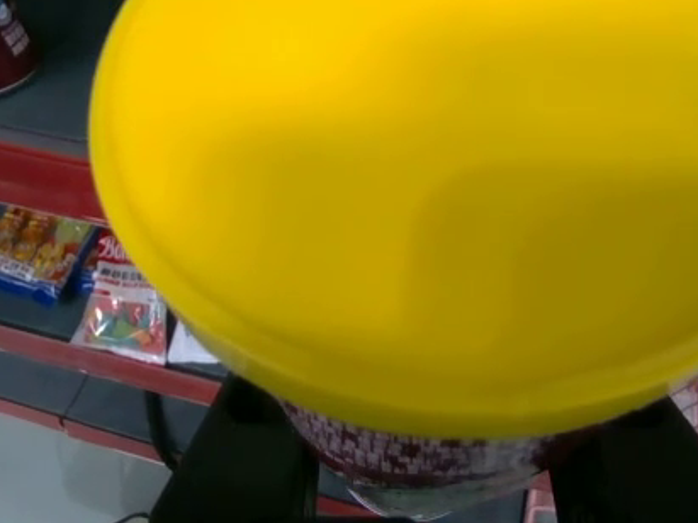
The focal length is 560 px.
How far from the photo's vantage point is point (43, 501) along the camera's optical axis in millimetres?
1094

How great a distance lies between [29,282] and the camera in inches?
28.93

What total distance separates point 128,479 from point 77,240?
22.33 inches

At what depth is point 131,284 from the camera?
2.351 ft

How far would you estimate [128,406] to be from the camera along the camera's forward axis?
1083mm

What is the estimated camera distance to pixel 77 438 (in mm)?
1121

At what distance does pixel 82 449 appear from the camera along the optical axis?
3.696ft

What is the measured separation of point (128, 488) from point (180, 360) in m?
0.55

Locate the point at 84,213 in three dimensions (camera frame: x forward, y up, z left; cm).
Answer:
(33.1, 2.8, 15.3)

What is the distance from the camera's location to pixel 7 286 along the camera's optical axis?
2.453 feet

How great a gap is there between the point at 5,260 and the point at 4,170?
0.50m

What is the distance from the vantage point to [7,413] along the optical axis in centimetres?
112.5

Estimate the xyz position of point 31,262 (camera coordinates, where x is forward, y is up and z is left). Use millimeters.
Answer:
(748, -2, 414)

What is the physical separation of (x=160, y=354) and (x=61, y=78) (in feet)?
1.39

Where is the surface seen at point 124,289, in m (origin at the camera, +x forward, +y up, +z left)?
(0.714, -0.037, 0.281)

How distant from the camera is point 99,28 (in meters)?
0.37
